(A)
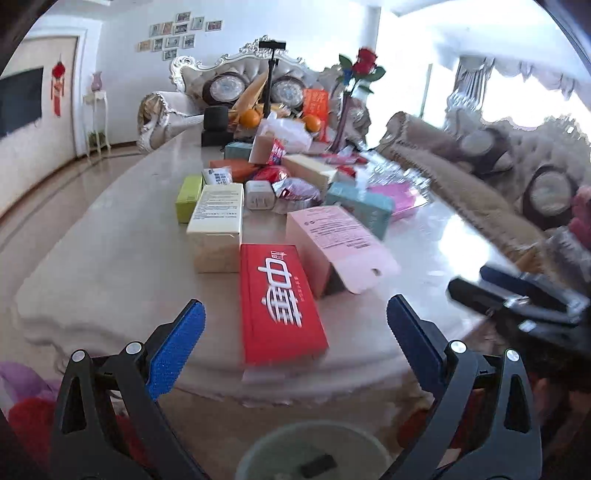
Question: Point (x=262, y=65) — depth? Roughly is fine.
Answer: ~64 in

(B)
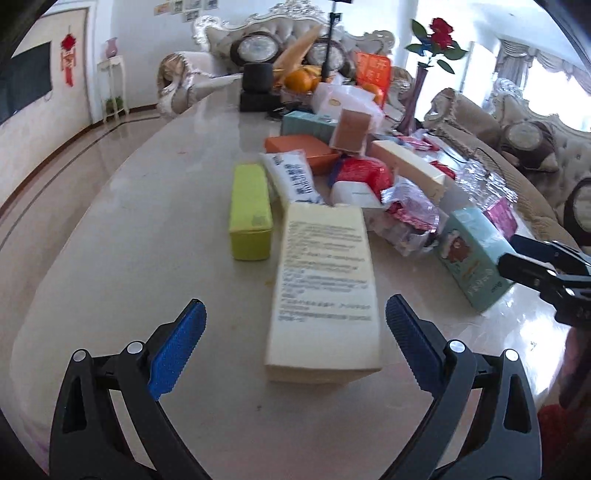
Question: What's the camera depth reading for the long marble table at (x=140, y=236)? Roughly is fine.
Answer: ~6 in

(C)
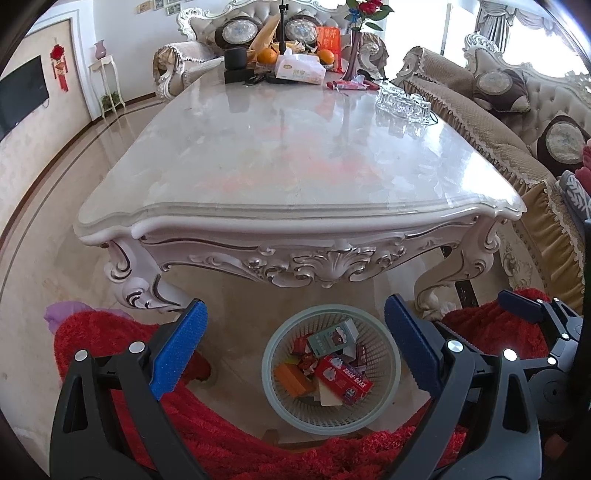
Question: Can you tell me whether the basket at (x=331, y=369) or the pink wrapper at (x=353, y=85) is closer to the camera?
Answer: the basket

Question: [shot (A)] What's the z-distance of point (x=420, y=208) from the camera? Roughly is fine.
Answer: ~15 in

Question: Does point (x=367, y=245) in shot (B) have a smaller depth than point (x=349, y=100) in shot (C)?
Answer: yes

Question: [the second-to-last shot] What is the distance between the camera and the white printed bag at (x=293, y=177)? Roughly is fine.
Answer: ~8 in

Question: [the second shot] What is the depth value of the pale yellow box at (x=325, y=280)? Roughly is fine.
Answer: ~4 in

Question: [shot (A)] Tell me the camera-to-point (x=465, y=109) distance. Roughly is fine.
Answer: ~47 in

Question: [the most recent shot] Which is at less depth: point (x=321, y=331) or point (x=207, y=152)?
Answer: point (x=207, y=152)

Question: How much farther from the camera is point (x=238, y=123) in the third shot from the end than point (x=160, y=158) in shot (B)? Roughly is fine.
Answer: 16 in

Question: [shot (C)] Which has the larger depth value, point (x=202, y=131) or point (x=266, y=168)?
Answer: point (x=202, y=131)

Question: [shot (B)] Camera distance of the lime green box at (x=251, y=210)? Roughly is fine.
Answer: ~6 in

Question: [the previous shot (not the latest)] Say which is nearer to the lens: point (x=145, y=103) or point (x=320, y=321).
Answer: point (x=320, y=321)

